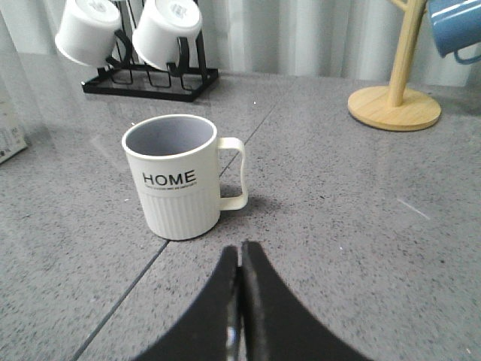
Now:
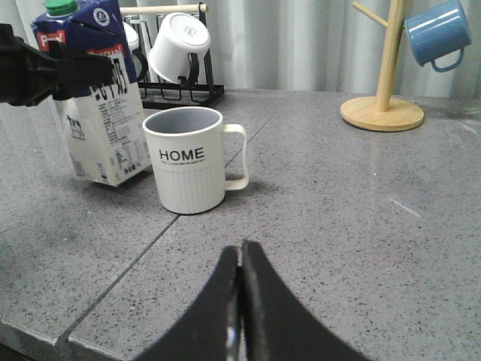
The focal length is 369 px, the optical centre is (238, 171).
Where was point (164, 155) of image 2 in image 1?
[148, 179]
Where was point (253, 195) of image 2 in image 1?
[252, 214]
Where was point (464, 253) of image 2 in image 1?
out of view
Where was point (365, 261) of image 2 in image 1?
[382, 309]
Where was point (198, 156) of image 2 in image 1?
[188, 179]
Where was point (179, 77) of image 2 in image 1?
[167, 64]
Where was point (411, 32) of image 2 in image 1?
[434, 18]
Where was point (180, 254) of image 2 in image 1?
[169, 295]
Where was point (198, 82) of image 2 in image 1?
[190, 65]
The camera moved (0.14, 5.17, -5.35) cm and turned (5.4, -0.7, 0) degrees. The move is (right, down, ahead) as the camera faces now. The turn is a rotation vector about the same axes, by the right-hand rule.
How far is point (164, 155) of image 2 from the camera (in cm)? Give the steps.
In image 1: (148, 179)
Lens distortion: small
Without the rotation = (148, 179) rotated by (-5.4, 0.7, 0) degrees = (152, 214)
Disparity in y = 214 − 155 = 59 px
Pixels from centre = 214 − 171 = 43 px
Depth = (focal length × move down − pixels from centre × move ahead) / disparity = (369 × 5.17 − 43 × (-5.35)) / 59 = (1907.73 − (-230.05)) / 59 = 2137.78 / 59 = 36.2 cm
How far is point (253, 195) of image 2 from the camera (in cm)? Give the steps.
In image 1: (252, 214)
Lens distortion: small
Without the rotation = (252, 214) rotated by (-5.4, 0.7, 0) degrees = (257, 250)
Disparity in y = 250 − 195 = 55 px
Pixels from centre = 250 − 171 = 79 px
Depth = (focal length × move down − pixels from centre × move ahead) / disparity = (369 × 5.17 − 79 × (-5.35)) / 55 = (1907.73 − (-422.65)) / 55 = 2330.38 / 55 = 42.4 cm
